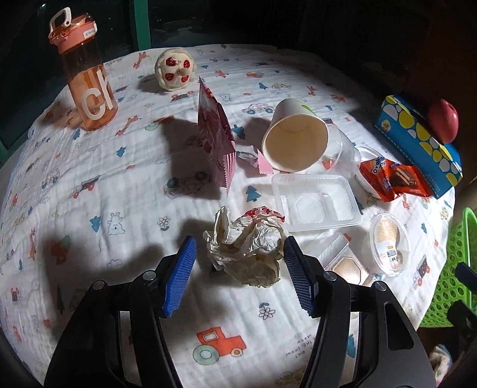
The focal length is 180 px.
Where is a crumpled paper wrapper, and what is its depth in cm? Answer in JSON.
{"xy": [247, 249], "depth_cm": 11.4}
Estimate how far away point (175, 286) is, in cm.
7.5
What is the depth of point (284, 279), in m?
0.146
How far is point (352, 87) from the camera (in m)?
0.410
